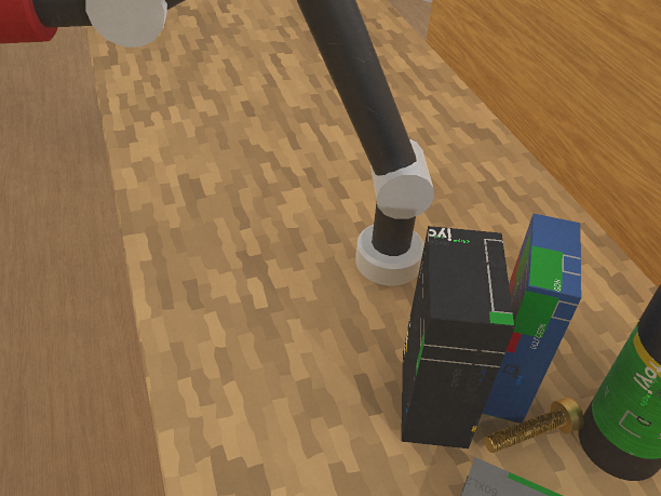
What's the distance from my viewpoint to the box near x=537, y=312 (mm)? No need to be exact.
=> 506
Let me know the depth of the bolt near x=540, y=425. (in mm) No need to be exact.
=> 585
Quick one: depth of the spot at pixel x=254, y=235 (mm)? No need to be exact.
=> 778
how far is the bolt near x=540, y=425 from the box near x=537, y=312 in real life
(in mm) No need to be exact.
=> 138
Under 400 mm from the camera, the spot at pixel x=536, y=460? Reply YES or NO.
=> NO
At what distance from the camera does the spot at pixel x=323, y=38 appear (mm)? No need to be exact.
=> 533
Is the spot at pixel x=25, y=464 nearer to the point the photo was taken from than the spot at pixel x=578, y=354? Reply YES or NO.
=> NO
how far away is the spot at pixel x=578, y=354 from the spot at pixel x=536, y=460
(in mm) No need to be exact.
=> 139
